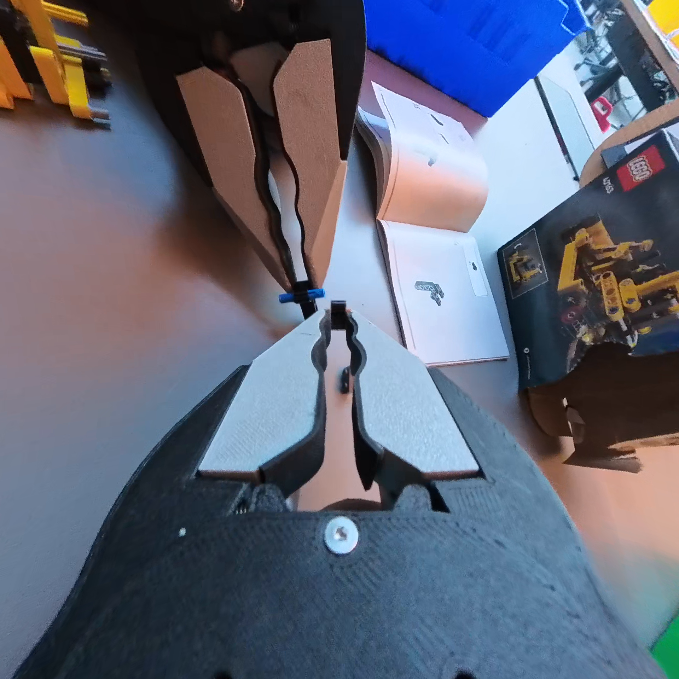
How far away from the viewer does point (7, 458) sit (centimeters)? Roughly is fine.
11 centimeters
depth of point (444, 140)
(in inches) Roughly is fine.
9 inches
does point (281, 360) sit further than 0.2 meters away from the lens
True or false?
False
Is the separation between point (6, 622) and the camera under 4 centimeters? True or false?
False
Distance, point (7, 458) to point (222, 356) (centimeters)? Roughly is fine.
9 centimeters
